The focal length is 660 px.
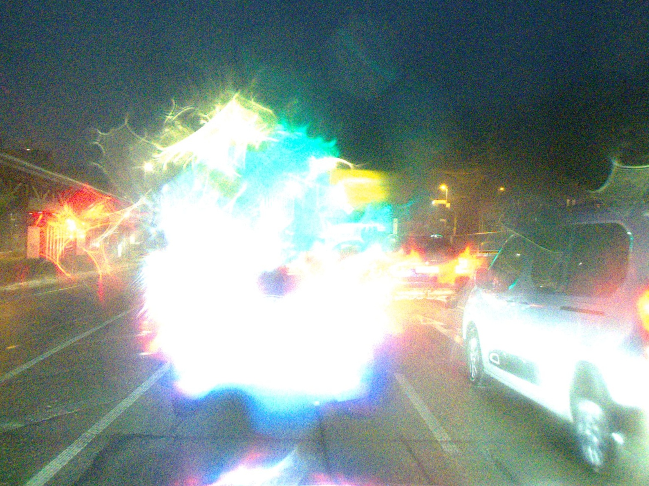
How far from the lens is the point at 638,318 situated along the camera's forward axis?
3940mm

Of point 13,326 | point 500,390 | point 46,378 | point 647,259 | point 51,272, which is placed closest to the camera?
point 647,259

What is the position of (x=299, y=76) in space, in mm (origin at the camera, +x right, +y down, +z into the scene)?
(-195, -1255, 5189)

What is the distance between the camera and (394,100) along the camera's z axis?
47.5 meters

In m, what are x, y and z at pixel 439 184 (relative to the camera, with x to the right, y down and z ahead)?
(8.03, -3.90, 46.45)

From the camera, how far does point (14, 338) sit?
1038 centimetres

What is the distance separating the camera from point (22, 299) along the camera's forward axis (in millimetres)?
17441

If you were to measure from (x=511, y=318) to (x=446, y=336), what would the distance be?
509cm

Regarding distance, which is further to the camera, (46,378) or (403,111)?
(403,111)

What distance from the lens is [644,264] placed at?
380 centimetres

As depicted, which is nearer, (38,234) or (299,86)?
(299,86)

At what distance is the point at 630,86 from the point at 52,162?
41370mm

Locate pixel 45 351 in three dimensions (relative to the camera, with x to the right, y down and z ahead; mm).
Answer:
(-3811, 1410, 8963)

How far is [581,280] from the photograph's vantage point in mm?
4517

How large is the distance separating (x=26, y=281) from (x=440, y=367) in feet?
61.4

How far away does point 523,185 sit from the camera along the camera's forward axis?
121 ft

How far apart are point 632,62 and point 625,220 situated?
88 centimetres

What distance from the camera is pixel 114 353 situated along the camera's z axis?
8907 millimetres

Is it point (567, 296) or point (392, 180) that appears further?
point (392, 180)

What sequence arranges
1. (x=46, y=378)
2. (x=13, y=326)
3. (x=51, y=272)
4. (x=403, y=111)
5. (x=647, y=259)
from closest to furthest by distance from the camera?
(x=647, y=259), (x=46, y=378), (x=13, y=326), (x=51, y=272), (x=403, y=111)

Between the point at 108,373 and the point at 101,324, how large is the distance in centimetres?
485

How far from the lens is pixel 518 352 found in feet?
19.7

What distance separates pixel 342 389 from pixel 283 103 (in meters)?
2.20
